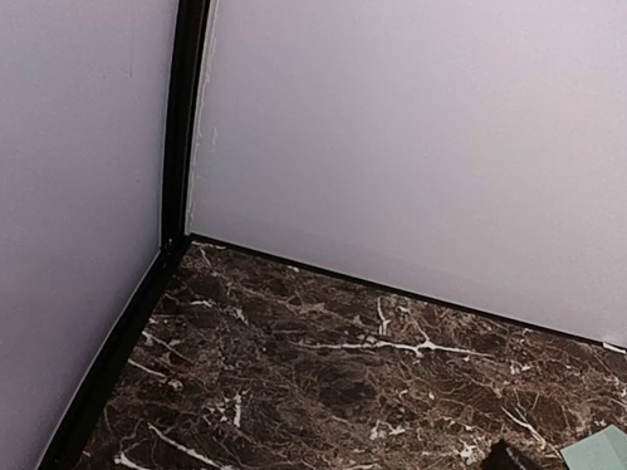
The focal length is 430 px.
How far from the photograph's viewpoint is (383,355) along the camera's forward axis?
1.720 ft

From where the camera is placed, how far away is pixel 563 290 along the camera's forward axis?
0.625 metres

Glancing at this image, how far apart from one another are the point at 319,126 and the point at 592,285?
511mm

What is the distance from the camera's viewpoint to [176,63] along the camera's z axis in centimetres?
47.9

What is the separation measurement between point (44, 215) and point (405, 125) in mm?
412

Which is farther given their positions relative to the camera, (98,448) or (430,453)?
(430,453)

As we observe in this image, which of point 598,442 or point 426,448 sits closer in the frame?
point 426,448

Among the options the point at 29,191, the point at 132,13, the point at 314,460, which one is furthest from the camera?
the point at 314,460

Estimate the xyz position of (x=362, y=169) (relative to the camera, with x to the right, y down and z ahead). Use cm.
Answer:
(6.4, -8.6, 55.8)

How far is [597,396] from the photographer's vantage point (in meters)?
0.541

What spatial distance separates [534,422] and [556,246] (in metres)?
0.260

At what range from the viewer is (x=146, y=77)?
0.415m

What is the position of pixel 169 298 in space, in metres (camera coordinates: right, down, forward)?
(-0.180, 0.079, 0.513)

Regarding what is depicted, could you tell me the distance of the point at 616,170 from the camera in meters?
0.502

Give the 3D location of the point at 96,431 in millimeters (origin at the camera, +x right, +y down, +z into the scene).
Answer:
(-209, 190, 350)

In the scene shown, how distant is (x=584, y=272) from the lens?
59.9 centimetres

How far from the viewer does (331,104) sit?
51.6 centimetres

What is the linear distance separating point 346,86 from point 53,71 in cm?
34.0

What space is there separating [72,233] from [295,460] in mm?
303

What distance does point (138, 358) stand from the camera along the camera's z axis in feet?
1.417

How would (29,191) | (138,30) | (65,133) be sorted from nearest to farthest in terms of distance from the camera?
(29,191) → (65,133) → (138,30)

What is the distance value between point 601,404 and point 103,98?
76.0cm

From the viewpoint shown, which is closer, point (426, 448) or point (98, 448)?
point (98, 448)
